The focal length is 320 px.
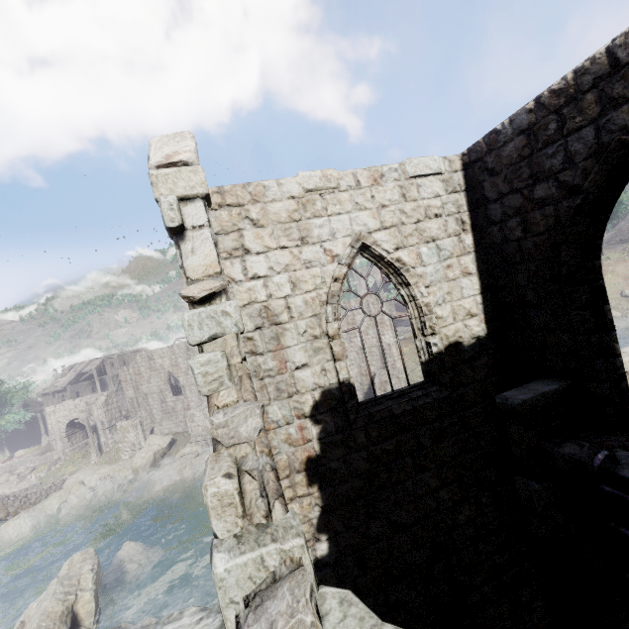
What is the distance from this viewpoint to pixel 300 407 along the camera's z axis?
17.6ft

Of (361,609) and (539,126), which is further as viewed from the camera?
(539,126)

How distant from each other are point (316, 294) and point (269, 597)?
4267 millimetres

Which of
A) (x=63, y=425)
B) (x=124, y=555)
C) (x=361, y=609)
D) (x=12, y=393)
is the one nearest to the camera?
(x=361, y=609)

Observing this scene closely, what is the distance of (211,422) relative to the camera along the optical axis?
252 cm

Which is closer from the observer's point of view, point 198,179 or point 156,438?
point 198,179

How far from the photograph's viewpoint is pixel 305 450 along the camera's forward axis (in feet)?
17.6

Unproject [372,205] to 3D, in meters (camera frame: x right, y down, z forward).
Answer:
(1.09, -2.03, 5.91)

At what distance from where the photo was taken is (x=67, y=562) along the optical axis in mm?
15190

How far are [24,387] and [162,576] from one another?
46.7 m

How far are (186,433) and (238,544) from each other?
1467 inches

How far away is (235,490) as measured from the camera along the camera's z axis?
210 centimetres

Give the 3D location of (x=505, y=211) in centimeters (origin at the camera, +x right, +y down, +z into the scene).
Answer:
(349, -188, 580)

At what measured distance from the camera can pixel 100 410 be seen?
3676 cm

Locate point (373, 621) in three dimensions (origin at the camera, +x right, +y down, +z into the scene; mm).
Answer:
(327, 1691, 1750)

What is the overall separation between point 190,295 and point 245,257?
2.13 m

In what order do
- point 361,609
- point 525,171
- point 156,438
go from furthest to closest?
point 156,438
point 525,171
point 361,609

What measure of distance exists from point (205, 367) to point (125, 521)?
29.1 m

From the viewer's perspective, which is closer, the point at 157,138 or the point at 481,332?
the point at 157,138

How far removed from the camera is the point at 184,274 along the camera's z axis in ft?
11.4

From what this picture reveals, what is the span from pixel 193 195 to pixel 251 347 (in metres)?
2.51

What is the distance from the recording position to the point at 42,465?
121 feet

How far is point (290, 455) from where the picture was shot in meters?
5.30
